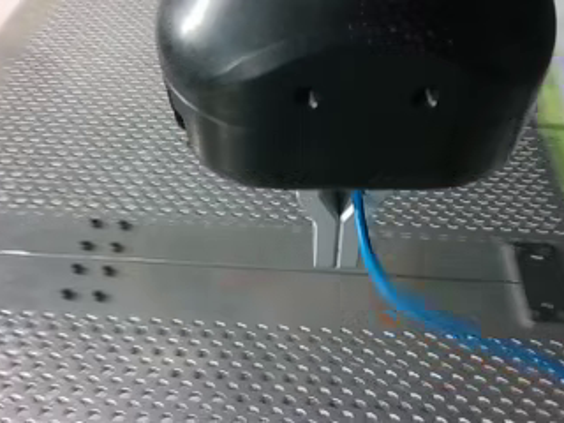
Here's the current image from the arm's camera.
### What's the depth of the point at (201,281) in this frame?
a) 21.1 inches
b) 14.2 inches
a

### How far does the camera sit from the point at (265,344)?
a) 19.3 inches
b) 73.4 inches
c) 37.7 inches
a

### Which has more distance from the camera: the point at (185,187) or the point at (482,314)?
a) the point at (482,314)
b) the point at (185,187)
b

### what depth is the point at (155,85) at
a) 14.9 inches
b) 59.1 inches
c) 29.7 inches
c

### Tell me the distance from the camera to the point at (423,379).
a) 8.7 inches
b) 18.6 inches
b

### What's the distance from my viewpoint to the point at (166,281)?
a) 21.1 inches
b) 40.8 inches
a

